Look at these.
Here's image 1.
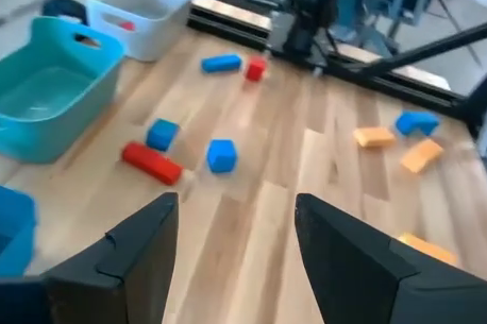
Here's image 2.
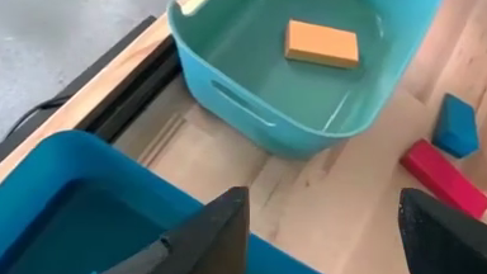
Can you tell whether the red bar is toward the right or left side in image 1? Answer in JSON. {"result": "left"}
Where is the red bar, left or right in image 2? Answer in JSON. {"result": "right"}
